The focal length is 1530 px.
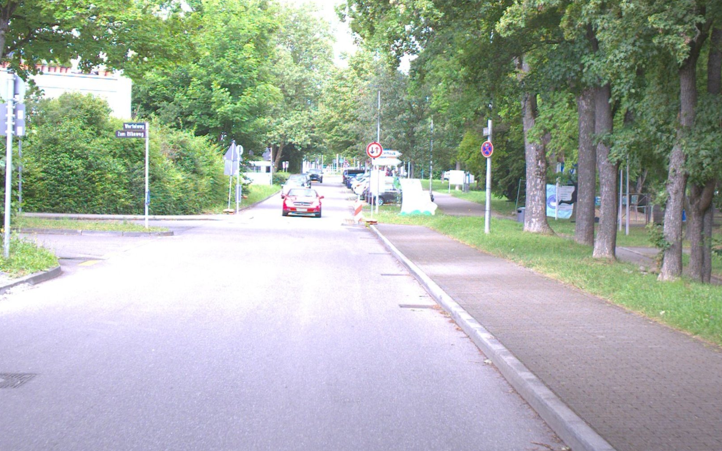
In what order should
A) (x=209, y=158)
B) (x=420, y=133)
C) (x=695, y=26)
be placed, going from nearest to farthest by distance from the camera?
(x=695, y=26) < (x=209, y=158) < (x=420, y=133)

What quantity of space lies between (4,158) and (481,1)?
8752mm

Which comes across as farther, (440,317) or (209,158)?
(209,158)

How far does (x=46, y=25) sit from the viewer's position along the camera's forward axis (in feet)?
143

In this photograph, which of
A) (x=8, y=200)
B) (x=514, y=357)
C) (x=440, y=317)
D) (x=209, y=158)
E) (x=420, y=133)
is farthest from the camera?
(x=420, y=133)

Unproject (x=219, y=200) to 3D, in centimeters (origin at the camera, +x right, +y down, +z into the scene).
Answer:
(-586, -102, 6323)

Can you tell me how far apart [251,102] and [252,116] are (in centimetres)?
113

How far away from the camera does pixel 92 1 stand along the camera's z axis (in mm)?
38672

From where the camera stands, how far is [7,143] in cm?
2510

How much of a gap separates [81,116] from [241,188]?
1719 centimetres

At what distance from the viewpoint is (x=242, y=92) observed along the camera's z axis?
3023 inches

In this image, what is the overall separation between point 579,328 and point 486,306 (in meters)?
2.85

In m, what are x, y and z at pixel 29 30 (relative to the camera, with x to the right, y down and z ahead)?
(-9.39, -5.51, 43.31)

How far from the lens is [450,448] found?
901 centimetres

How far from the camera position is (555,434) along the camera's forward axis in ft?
31.4

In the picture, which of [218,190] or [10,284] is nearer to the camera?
[10,284]

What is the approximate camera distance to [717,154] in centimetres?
1911

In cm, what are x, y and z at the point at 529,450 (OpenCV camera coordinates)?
(99, 131, 902)

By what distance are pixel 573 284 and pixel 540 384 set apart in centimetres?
1119

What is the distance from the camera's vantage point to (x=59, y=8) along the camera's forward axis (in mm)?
38658

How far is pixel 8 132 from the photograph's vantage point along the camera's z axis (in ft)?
80.6

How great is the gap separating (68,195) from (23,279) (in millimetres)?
31692

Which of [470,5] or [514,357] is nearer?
[514,357]
